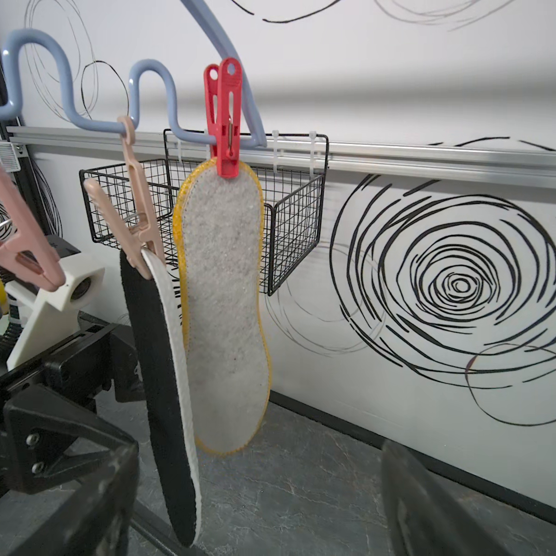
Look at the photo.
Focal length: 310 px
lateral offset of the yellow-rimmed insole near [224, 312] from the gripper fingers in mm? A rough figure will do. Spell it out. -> Twenty-five millimetres left.
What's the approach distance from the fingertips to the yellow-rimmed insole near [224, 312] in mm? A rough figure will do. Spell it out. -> One hundred four millimetres.
